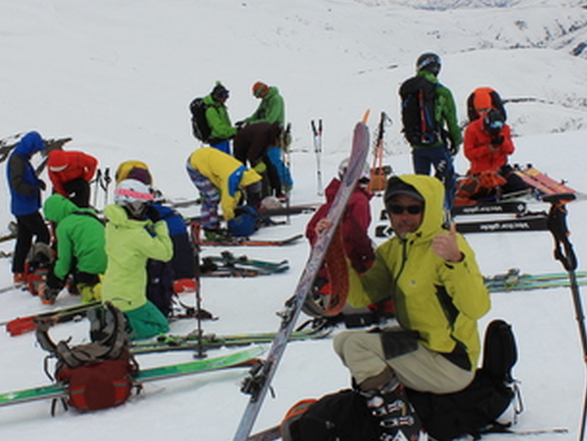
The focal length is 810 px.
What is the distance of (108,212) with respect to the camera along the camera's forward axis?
312 inches

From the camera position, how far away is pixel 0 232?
2313 centimetres

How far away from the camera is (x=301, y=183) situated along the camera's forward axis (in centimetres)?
1963

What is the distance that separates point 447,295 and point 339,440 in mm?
1138

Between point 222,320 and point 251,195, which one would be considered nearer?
point 222,320

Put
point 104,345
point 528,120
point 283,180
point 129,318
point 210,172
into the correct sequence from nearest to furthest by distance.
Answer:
point 104,345 < point 129,318 < point 210,172 < point 283,180 < point 528,120

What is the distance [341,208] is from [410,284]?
0.66 meters

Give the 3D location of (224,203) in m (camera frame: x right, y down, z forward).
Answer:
(-1.07, -0.27, 12.43)

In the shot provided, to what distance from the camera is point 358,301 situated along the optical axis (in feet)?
18.5

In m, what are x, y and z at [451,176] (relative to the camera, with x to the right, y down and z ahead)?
(2.32, -0.66, 12.16)

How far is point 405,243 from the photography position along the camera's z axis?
5.35 m

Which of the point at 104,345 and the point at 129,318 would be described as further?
the point at 129,318

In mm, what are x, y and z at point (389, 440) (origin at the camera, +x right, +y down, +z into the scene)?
(594, 1364, 5142)

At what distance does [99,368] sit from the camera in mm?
6956

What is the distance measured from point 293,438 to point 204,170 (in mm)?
7372

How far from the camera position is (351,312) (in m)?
7.38

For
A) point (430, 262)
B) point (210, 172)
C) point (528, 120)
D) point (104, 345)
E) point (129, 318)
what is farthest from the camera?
point (528, 120)

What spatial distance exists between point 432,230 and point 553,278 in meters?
4.72

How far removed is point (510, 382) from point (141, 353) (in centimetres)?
395

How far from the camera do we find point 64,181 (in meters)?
10.3

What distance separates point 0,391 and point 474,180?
27.8 feet

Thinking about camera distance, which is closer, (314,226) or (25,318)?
(314,226)

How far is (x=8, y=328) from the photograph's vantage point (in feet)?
30.9
